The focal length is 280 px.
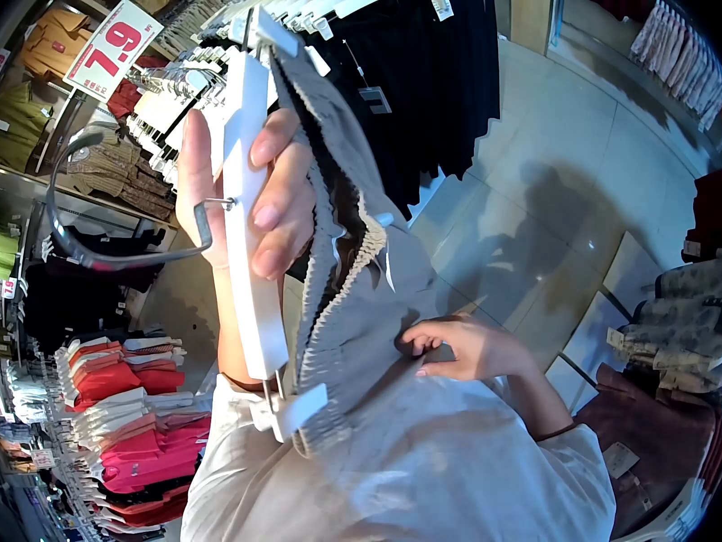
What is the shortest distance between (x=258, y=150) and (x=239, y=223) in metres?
0.040

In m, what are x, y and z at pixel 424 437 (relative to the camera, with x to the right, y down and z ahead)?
(0.068, 0.172, 0.248)

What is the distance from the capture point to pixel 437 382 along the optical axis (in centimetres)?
34.6

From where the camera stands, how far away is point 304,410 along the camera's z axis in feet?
0.599

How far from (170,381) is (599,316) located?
227.0cm

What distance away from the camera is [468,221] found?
1.359m

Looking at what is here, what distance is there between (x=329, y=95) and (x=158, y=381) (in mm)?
1415

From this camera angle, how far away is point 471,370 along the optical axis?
300mm

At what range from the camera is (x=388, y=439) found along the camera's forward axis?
0.246 metres

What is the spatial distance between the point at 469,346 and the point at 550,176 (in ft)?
4.835

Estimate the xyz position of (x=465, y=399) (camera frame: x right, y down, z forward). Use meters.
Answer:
(0.138, 0.166, 0.318)

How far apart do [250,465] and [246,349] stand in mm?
157

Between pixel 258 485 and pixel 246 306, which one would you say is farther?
pixel 258 485

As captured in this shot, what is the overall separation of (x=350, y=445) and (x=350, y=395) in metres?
0.053

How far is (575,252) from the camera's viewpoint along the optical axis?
114.2 centimetres

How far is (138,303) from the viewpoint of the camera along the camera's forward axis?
2102 millimetres

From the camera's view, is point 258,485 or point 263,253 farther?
point 258,485

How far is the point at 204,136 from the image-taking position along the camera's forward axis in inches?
4.39

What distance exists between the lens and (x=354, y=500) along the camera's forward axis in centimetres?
17.0

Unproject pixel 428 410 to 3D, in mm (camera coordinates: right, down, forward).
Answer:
(82, 168, 300)
